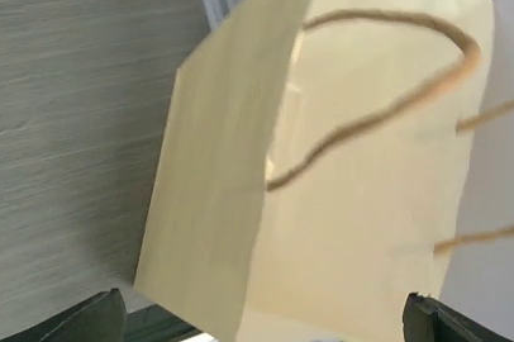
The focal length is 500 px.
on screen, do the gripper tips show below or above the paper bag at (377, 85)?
Below
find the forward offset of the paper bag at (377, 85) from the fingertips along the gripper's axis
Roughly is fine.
9in
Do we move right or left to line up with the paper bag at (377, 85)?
Right
